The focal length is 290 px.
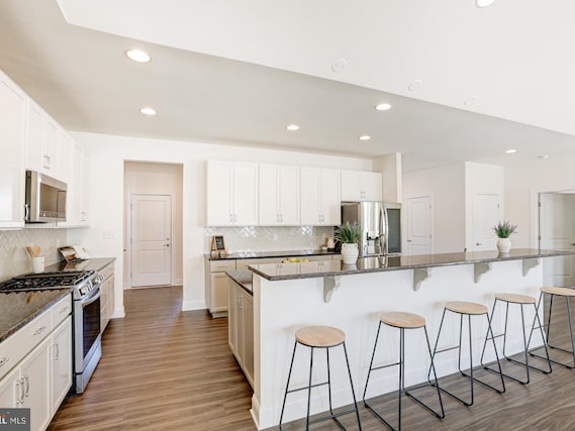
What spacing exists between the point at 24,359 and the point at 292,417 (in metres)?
1.68

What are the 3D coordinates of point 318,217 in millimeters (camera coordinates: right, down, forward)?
(542, 34, 4980)

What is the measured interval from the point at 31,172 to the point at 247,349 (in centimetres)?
219

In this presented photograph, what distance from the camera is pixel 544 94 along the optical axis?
3458 mm

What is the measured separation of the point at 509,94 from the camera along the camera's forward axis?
10.8 ft

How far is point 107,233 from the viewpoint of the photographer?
13.7 ft

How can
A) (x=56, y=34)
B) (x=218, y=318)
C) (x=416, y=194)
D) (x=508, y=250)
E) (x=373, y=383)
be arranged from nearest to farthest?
(x=56, y=34) → (x=373, y=383) → (x=508, y=250) → (x=218, y=318) → (x=416, y=194)

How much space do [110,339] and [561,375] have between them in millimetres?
4655

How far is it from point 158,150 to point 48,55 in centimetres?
230

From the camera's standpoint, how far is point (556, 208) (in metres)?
6.11

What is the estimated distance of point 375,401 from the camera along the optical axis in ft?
7.39

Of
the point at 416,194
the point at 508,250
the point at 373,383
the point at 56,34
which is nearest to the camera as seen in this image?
the point at 56,34

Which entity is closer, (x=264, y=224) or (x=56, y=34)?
(x=56, y=34)

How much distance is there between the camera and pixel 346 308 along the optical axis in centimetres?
226

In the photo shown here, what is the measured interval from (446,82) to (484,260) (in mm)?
1747

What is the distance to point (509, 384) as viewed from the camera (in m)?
2.49

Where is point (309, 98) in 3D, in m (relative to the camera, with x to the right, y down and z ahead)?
(0.22, -1.17, 2.86)

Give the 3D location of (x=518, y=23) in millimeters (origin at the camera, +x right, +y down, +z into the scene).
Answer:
(2068, -1718, 2590)

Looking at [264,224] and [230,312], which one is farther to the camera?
[264,224]

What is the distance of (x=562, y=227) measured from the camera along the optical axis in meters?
6.17

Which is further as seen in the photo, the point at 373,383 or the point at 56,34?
the point at 373,383

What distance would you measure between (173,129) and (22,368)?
311cm

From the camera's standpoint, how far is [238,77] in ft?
7.95
